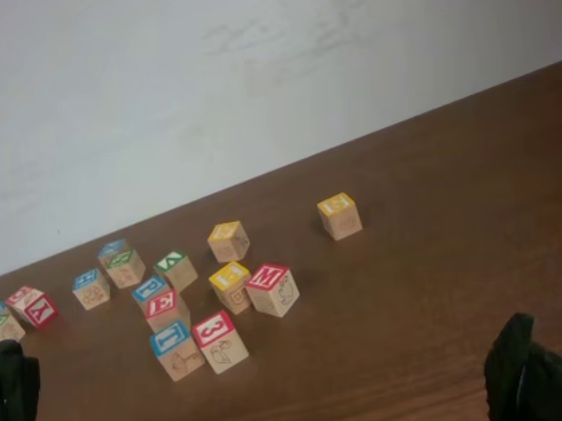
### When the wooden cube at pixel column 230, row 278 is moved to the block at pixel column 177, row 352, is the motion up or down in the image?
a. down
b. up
a.

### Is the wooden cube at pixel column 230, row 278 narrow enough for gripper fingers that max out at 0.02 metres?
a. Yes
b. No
b.

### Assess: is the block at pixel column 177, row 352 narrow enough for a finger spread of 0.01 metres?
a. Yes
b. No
b.

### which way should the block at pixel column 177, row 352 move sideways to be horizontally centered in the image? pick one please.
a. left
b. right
b.

